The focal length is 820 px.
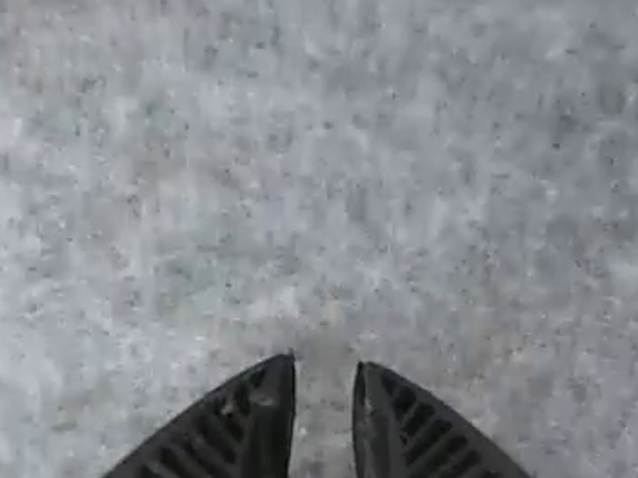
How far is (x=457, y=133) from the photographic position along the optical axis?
14.3 cm

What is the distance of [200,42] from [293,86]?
0.018 meters

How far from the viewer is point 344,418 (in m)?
0.137

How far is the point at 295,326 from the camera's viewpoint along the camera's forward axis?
0.139 meters

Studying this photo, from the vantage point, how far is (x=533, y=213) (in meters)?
0.142

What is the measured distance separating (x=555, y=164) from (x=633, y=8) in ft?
0.107

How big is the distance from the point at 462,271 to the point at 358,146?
28mm

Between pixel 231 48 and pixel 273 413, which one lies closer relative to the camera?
pixel 273 413

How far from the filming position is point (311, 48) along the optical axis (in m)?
0.145

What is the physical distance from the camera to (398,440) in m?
0.108

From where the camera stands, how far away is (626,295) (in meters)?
0.140

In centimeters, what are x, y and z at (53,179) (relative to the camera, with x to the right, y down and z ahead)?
(-4.4, -1.0, 14.2)

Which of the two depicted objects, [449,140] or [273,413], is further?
[449,140]

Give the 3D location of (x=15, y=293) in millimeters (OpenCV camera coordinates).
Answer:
(-49, 9, 139)

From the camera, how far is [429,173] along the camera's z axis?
142 millimetres

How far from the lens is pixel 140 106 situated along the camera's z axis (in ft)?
0.470

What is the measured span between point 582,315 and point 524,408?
19 millimetres

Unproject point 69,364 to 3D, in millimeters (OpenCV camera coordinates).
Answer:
(-41, 21, 138)

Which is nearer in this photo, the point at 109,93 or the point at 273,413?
the point at 273,413

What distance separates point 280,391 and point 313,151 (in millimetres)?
45

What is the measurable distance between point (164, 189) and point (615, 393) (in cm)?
8.5
